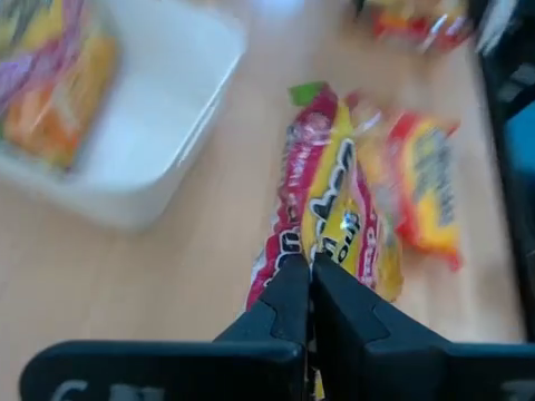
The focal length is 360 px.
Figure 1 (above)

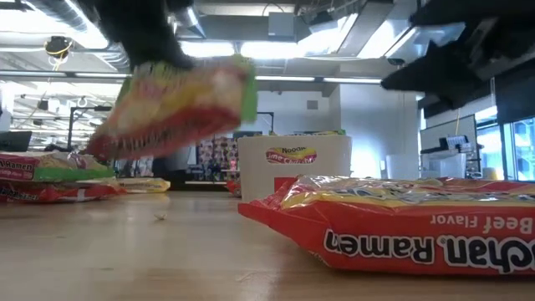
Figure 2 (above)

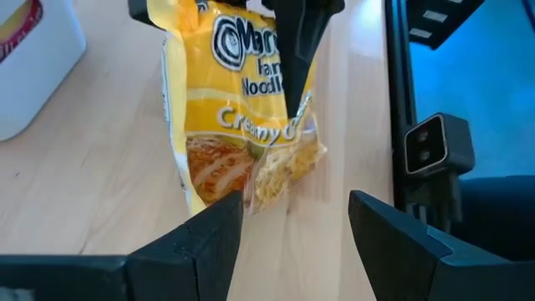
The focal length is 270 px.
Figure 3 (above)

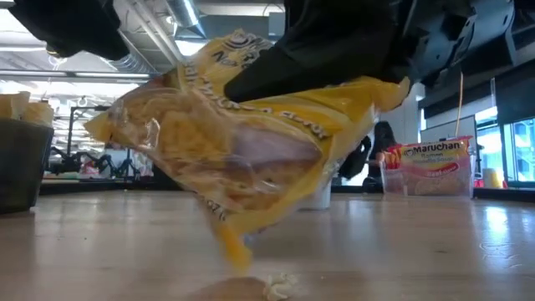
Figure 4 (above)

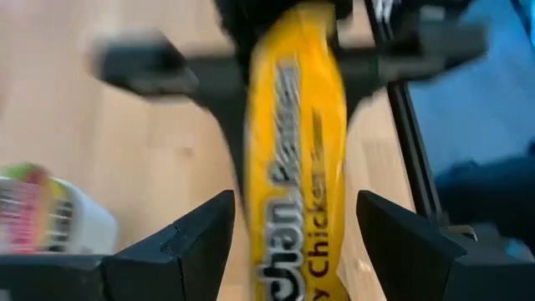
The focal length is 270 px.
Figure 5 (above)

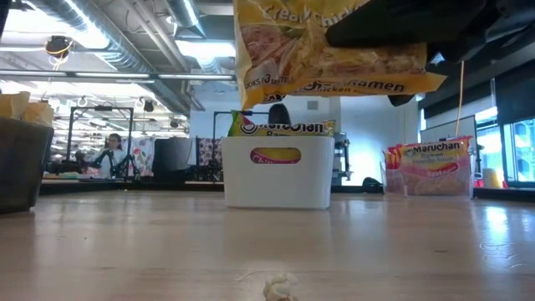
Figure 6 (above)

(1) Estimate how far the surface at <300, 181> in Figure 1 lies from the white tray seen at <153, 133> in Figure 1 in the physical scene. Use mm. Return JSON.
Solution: {"value_mm": 193}
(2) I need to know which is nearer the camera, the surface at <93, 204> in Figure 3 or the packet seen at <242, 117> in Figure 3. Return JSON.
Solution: {"value": "packet seen at <242, 117> in Figure 3"}
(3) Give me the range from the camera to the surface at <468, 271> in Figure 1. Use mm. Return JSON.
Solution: {"value_mm": 306}
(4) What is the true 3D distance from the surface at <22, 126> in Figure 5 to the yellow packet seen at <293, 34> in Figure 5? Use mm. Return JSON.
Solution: {"value_mm": 306}
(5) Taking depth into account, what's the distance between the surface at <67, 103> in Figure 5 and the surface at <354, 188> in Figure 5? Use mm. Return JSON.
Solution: {"value_mm": 317}
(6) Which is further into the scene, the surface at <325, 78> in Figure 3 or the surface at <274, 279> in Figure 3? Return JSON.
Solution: {"value": "surface at <325, 78> in Figure 3"}
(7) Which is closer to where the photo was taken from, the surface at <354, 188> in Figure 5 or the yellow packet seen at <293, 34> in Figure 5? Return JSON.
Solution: {"value": "yellow packet seen at <293, 34> in Figure 5"}
